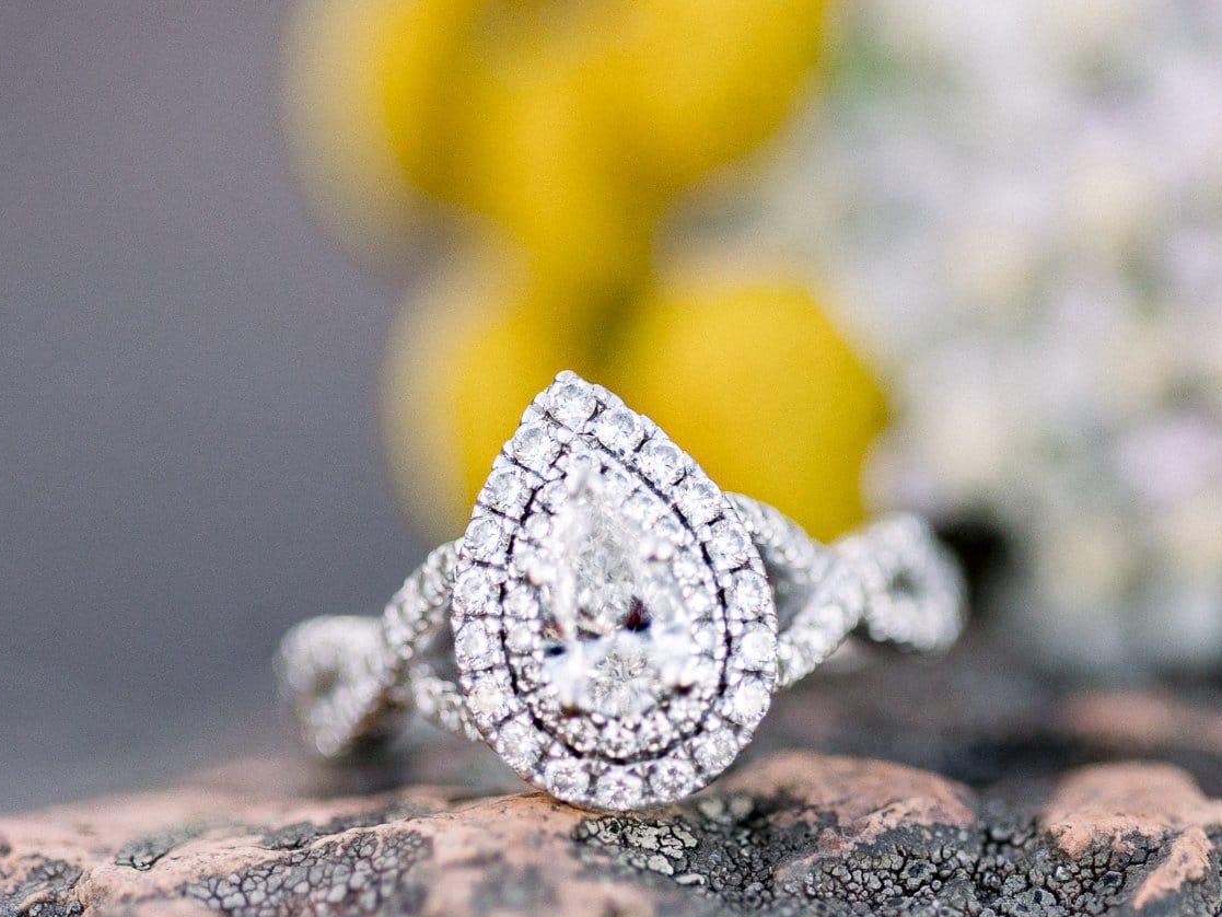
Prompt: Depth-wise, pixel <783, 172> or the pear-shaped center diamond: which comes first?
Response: The pear-shaped center diamond is nearer.

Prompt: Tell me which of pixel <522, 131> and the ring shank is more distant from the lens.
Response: Pixel <522, 131> is the more distant one.

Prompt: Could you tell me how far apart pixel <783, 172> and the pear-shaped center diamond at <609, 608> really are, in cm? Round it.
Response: About 4 centimeters.

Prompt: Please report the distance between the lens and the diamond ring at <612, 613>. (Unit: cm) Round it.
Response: That's 7 centimeters.

